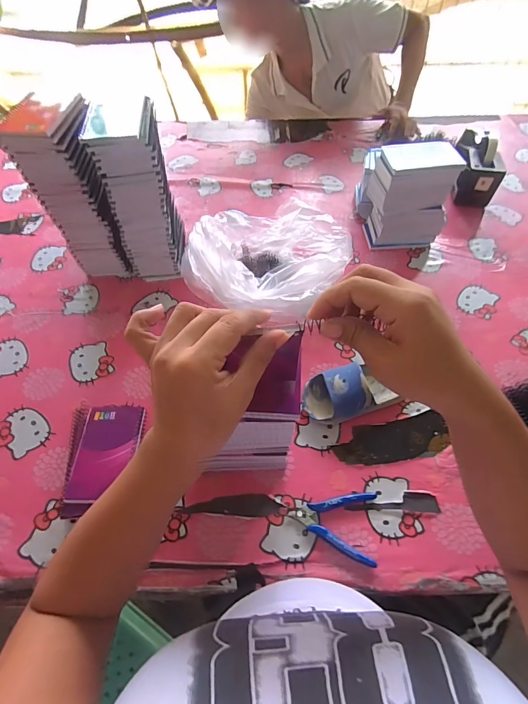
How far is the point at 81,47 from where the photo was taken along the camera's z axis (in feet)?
4.604

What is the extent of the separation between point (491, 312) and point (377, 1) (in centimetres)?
95.1

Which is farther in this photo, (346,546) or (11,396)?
(11,396)

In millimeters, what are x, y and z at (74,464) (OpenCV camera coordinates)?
(-261, 156, 474)

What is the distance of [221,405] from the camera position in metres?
0.224

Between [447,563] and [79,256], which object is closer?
[447,563]

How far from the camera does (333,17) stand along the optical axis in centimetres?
96.4

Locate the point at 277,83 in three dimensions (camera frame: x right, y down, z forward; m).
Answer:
(0.044, -0.863, 1.103)

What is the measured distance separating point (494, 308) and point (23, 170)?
860 mm

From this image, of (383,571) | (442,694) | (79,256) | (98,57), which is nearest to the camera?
(442,694)

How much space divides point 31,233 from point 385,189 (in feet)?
2.588

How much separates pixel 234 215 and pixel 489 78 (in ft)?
5.220

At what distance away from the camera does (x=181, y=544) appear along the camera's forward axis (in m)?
0.459

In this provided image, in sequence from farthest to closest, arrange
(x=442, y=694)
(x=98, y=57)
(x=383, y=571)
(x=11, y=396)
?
(x=98, y=57) → (x=11, y=396) → (x=383, y=571) → (x=442, y=694)

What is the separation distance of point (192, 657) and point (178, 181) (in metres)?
0.962

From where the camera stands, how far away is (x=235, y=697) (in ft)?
0.594

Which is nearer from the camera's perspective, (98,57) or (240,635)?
(240,635)

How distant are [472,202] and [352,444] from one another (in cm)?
68.1

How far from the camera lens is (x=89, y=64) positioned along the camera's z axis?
4.744 ft

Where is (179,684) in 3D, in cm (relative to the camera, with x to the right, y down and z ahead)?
(-4.7, 18.4, 19.0)

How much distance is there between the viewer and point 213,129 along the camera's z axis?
1.049 m

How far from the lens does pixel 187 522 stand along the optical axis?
1.550 ft

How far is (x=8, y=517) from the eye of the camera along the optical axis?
0.476 metres
